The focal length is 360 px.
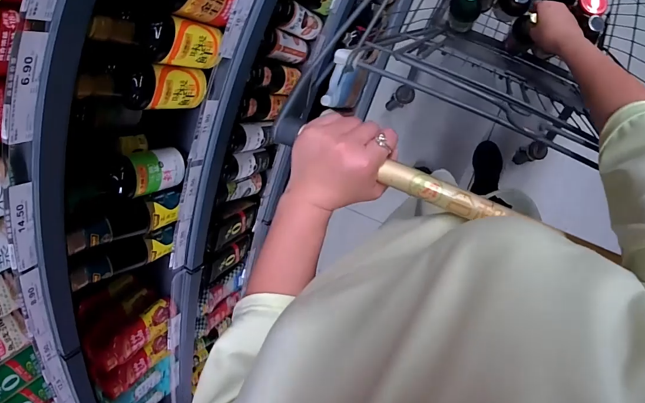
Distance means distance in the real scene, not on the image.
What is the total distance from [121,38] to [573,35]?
1.776ft

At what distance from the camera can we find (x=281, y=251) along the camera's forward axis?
0.36 metres

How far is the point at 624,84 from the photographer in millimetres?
264

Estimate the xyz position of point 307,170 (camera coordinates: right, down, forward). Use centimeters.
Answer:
(-1.4, -3.0, 35.3)

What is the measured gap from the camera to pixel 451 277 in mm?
195

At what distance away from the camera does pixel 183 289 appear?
686mm

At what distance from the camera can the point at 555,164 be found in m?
1.07

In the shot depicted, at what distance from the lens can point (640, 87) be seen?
0.25 metres

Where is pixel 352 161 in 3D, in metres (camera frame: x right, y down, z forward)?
(0.027, -0.036, 0.324)

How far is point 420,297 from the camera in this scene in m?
0.20

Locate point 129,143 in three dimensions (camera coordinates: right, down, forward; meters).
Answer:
(-0.351, -0.091, 0.572)

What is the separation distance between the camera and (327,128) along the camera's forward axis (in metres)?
0.34

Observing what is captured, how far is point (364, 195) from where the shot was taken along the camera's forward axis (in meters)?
0.36
